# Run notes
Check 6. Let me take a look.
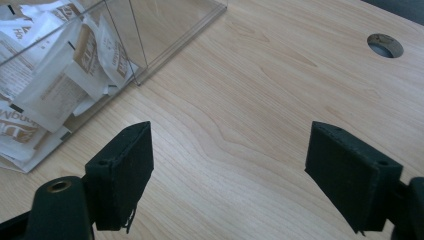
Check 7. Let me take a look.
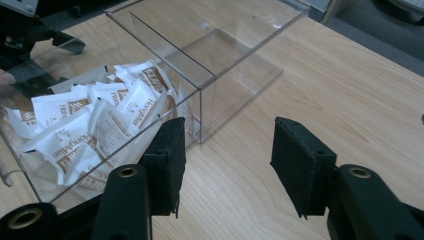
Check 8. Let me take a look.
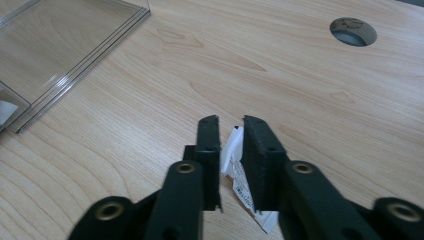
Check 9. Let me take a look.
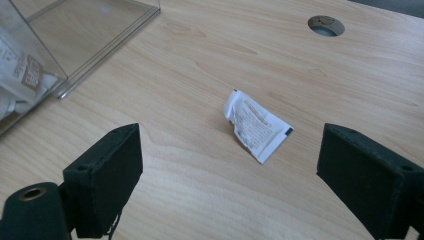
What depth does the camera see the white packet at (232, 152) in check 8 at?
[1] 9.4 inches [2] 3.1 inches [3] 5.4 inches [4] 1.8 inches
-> 3
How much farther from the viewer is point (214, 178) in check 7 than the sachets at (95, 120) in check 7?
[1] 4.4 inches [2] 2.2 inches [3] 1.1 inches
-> 2
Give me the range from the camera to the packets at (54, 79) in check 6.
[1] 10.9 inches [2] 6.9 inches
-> 2
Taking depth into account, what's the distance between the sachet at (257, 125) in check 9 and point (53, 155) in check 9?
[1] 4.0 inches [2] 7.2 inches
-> 2
